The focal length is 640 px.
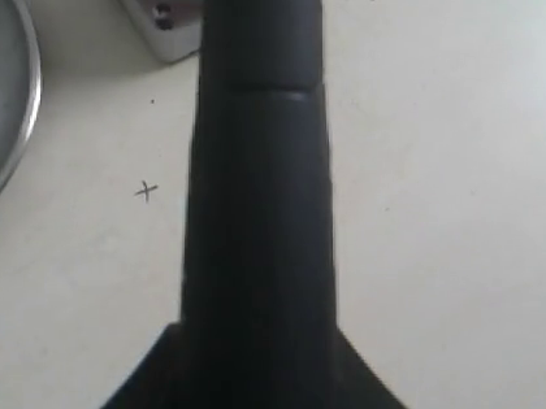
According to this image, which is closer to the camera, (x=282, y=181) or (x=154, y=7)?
(x=282, y=181)

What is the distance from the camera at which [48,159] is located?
0.271 m

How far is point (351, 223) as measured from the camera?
10.85 inches

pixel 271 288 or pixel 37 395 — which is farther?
pixel 37 395

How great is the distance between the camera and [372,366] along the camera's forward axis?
25.6 centimetres

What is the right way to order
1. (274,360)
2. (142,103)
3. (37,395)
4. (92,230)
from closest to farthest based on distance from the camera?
(274,360) → (37,395) → (92,230) → (142,103)

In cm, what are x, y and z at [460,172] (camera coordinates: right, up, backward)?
(8.4, 1.5, -29.0)

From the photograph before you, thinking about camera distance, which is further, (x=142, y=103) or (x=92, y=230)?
(x=142, y=103)

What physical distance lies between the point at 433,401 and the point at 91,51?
210 mm

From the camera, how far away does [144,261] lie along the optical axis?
10.25 inches

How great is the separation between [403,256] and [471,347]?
44 mm

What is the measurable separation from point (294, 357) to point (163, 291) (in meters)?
0.188

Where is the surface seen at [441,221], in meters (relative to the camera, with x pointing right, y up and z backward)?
(0.073, -0.007, -0.281)

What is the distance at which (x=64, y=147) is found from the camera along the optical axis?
0.273 meters

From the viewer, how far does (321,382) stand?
78 mm

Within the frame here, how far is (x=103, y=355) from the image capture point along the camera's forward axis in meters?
0.246

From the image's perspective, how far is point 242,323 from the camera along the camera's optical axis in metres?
0.075

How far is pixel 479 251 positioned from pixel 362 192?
55 millimetres

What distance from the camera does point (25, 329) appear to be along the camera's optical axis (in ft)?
0.808

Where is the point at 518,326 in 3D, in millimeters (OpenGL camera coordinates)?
(100, -50, -268)

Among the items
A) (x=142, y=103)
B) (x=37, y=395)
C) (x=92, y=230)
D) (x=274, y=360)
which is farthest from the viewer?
(x=142, y=103)

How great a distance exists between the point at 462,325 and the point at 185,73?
16.3cm

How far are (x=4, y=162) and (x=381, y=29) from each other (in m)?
0.184
